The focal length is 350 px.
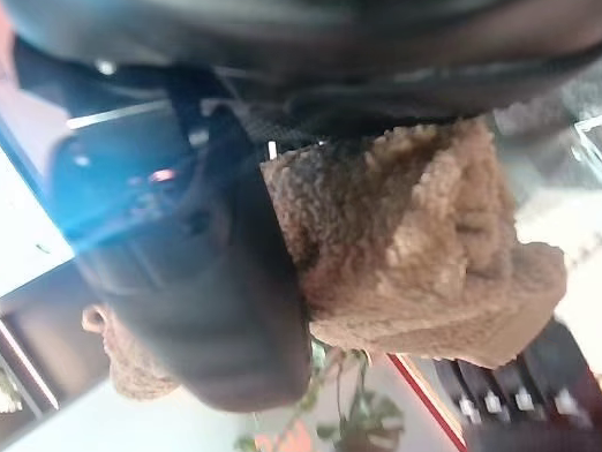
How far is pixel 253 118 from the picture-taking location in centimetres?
6.7

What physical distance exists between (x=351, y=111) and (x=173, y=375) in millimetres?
71

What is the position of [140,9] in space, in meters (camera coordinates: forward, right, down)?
(0.044, -0.019, -0.026)

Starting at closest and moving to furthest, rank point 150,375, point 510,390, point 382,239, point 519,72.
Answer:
point 519,72 → point 382,239 → point 150,375 → point 510,390

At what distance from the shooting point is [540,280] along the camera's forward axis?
9.4cm

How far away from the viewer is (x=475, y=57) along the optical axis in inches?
1.89

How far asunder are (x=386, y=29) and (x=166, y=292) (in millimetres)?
55

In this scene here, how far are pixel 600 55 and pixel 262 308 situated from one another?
0.07 metres

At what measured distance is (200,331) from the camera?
0.07 m

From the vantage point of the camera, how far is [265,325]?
7.8 centimetres

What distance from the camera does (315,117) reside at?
6.5 cm

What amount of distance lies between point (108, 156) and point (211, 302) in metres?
0.03

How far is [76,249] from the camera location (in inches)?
2.35

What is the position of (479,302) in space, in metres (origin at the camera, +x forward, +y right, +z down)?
(0.084, 0.045, 0.019)

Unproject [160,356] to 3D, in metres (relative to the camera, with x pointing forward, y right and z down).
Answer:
(0.078, -0.031, 0.029)

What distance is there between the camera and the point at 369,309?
3.40 inches

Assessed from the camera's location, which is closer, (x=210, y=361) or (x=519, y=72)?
(x=519, y=72)

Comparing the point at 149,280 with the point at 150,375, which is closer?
the point at 149,280

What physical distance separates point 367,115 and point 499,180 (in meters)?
0.04

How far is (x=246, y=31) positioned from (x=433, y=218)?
5.0cm

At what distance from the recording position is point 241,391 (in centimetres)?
8.9

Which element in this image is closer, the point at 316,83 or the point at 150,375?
the point at 316,83

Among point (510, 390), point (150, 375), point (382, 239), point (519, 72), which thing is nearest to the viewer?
point (519, 72)
